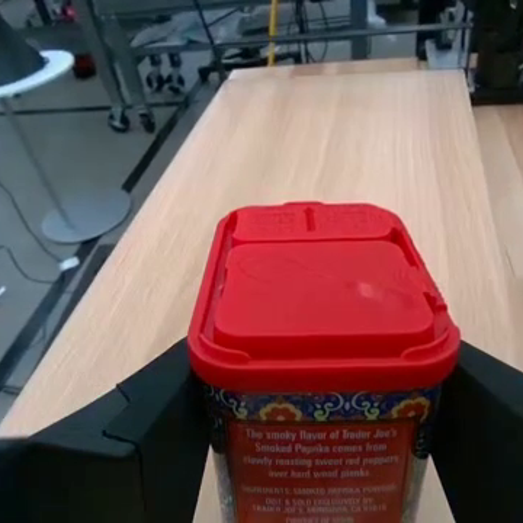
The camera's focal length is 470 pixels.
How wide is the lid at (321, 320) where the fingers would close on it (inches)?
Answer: 1.7 inches.
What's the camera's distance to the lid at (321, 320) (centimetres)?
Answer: 7.9 centimetres.
